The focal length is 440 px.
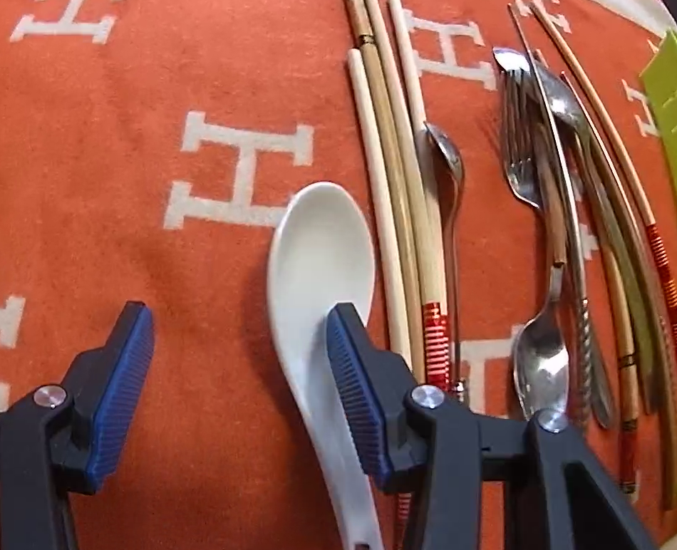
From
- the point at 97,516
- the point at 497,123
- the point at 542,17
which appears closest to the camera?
the point at 97,516

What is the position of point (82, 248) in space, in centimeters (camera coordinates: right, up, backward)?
(-7.9, 0.6, -12.0)

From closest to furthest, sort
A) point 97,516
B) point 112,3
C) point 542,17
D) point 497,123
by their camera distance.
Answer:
1. point 97,516
2. point 112,3
3. point 497,123
4. point 542,17

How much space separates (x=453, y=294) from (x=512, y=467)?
0.079m

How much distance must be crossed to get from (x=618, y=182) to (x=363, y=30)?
15.3 centimetres

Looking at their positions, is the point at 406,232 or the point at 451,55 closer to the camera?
the point at 406,232

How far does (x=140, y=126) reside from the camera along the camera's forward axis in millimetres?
134

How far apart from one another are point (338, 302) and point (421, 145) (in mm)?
72

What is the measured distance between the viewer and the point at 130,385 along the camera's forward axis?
3.70 inches

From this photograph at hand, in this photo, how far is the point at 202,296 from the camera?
0.422 ft

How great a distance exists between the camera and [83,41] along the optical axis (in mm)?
134

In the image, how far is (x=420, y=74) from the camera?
6.95 inches

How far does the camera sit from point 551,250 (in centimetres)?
16.3

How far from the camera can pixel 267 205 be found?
14.1cm

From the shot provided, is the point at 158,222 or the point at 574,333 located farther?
the point at 574,333

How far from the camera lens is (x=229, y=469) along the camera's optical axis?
12.0 cm

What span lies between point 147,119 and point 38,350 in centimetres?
8.8

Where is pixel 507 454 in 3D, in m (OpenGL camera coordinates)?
(0.036, -0.037, -0.080)

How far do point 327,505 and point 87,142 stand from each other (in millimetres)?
145

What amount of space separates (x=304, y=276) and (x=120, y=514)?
92 mm

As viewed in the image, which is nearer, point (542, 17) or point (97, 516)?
point (97, 516)

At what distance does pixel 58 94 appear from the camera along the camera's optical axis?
12.7 cm

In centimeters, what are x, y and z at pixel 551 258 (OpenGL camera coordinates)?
(8.5, 0.3, -16.1)
